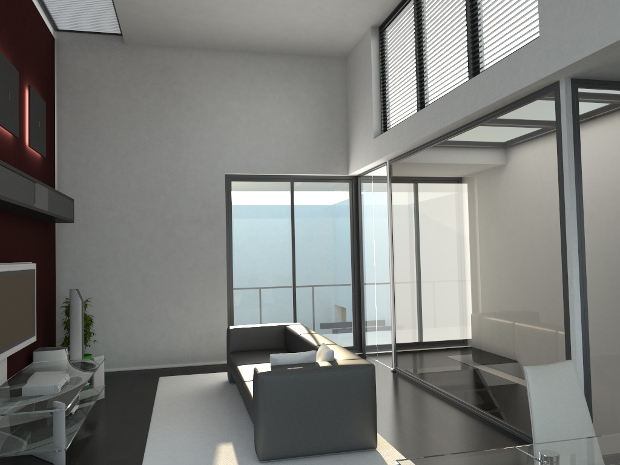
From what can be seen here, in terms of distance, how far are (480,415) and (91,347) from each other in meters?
5.04

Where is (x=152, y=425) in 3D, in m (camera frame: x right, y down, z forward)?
(-1.41, 1.73, 4.80)

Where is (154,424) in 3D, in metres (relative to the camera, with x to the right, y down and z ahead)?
(-1.40, 1.73, 4.84)

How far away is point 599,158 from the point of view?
3790 millimetres

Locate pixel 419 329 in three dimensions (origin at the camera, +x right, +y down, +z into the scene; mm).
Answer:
(1245, 1100, 6118)

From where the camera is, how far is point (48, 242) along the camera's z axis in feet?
22.2

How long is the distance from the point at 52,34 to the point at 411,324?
5987mm

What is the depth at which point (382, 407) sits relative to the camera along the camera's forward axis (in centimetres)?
525

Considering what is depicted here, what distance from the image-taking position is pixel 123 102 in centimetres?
743

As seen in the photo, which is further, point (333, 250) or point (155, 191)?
point (333, 250)

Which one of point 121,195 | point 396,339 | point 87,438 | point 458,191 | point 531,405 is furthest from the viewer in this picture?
point 121,195

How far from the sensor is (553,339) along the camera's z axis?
12.8ft

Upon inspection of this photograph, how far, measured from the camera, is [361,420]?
4.04 meters

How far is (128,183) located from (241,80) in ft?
7.20

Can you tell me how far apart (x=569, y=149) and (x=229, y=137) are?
5.05 m

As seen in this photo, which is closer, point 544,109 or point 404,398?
point 544,109

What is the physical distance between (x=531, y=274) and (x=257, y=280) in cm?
447

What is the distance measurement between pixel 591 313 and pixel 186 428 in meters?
3.40

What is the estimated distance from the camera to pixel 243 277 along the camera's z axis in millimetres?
7804

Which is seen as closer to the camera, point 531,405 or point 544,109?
point 531,405

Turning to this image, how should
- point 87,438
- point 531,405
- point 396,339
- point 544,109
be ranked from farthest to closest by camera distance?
point 396,339 → point 87,438 → point 544,109 → point 531,405

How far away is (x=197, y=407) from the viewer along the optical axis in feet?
17.6

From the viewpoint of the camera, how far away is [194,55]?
7.68 m
